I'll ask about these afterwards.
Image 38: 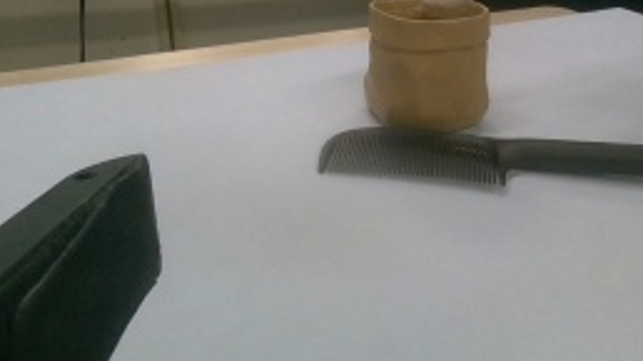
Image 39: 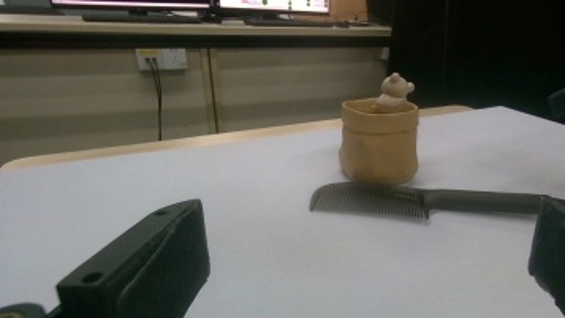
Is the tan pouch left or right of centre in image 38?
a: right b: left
a
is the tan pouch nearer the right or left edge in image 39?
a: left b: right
b
